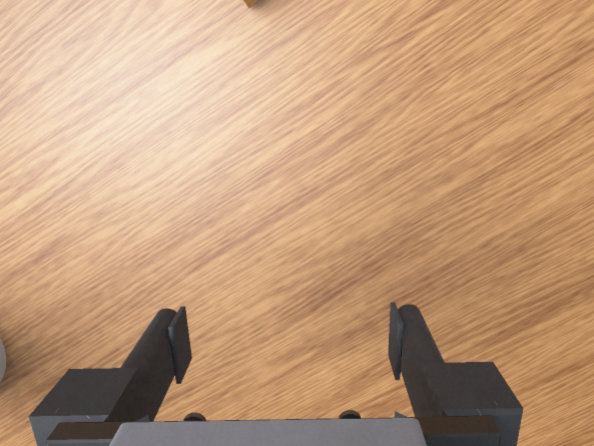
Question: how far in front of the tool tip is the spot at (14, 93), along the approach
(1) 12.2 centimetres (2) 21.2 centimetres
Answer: 1

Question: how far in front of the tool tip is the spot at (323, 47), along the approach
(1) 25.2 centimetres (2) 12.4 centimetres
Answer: 2

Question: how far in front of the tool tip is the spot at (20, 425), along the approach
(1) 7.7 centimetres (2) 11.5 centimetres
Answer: 2

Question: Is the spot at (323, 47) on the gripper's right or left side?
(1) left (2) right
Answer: 2

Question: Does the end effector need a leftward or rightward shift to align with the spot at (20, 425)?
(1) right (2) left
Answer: 2

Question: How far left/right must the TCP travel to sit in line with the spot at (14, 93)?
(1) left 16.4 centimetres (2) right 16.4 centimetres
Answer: 1

